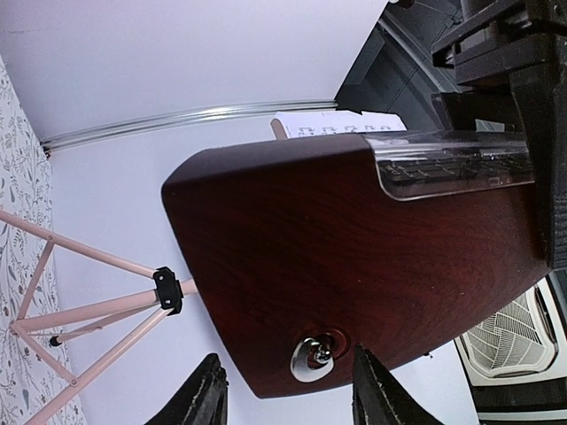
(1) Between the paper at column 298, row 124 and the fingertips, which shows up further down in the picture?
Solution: the fingertips
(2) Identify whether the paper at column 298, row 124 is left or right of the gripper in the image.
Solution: right
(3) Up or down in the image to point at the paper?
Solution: up
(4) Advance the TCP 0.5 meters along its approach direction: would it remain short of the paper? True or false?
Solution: false
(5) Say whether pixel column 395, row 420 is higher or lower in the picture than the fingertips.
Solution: lower
